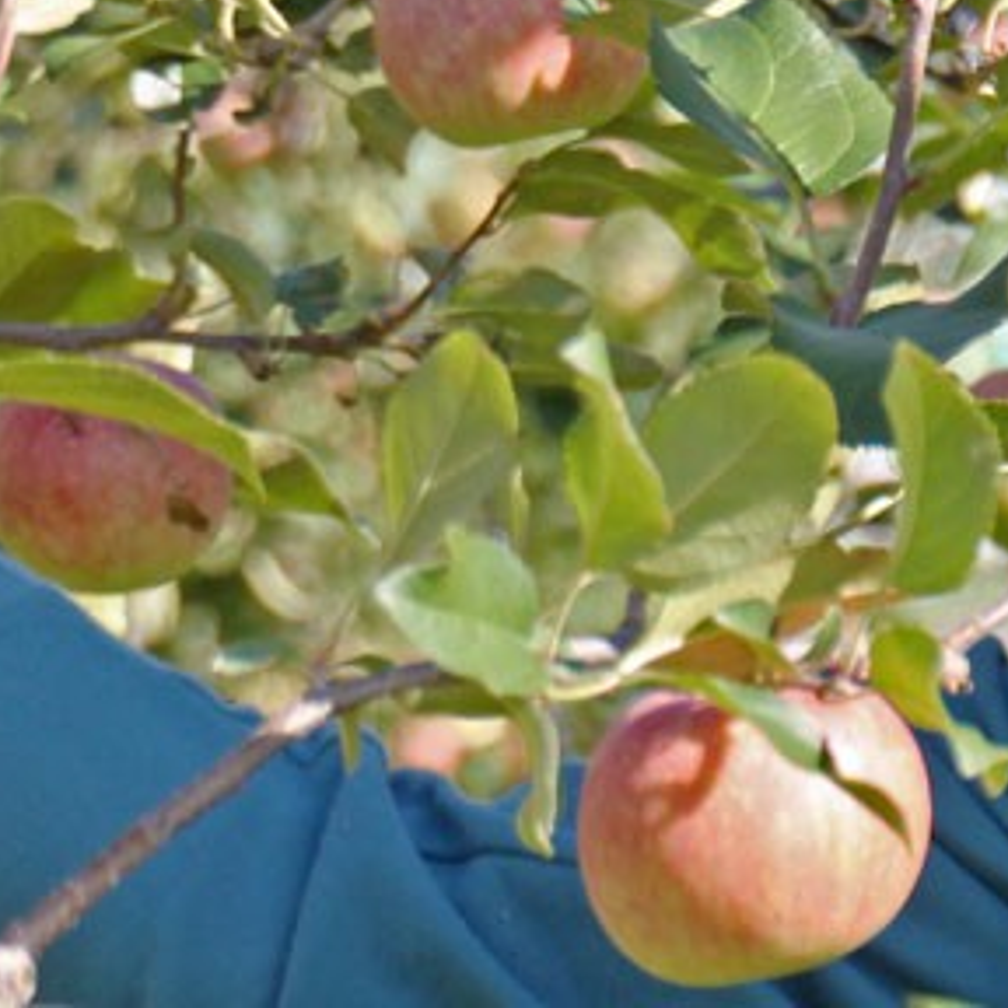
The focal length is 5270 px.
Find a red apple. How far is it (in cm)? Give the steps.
Location: (750, 838)
Edges: (579, 862), (929, 810)
Span in the image = sqrt((929 - 579)^2 + (862 - 810)^2) = 354 px
True span ≈ 7.6 cm
Depth = focal length * true span / span in the image = 5270 * 7.6 / 354 = 113.1 cm
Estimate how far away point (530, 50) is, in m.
1.522
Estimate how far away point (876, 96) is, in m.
1.298
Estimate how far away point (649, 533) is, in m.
1.029
